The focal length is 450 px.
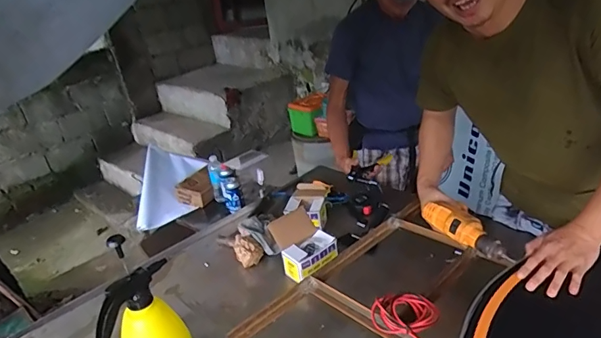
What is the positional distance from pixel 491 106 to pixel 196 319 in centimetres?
89.6

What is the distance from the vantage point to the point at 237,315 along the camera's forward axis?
1102 millimetres

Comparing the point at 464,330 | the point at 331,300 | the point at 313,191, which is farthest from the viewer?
the point at 313,191

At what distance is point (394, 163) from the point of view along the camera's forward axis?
1770 millimetres

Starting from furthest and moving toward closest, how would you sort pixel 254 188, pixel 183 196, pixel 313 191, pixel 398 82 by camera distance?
pixel 183 196 > pixel 254 188 > pixel 398 82 > pixel 313 191

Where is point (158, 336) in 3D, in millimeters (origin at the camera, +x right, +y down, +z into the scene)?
(-282, 334, 898)

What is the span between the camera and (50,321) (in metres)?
1.21

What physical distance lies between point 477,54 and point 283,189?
2.734 feet

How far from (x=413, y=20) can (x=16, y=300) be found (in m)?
1.90

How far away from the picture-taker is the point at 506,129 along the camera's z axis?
1113 millimetres

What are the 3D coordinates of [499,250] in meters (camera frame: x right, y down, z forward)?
(0.423, 0.174, 0.958)

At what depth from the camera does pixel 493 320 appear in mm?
793

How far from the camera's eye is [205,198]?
6.808 ft

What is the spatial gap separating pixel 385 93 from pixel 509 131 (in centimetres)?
64.0

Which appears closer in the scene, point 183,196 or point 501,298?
point 501,298

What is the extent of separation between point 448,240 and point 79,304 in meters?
1.02

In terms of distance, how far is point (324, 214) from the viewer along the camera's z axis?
144.0 cm

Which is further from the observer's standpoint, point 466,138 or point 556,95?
point 466,138

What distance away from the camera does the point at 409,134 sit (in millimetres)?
1746

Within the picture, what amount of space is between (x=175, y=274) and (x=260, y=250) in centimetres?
26.1

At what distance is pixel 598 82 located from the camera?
86.0 cm

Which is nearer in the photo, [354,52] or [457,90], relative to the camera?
[457,90]

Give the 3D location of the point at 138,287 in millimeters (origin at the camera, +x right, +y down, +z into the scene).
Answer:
(-319, 234, 887)
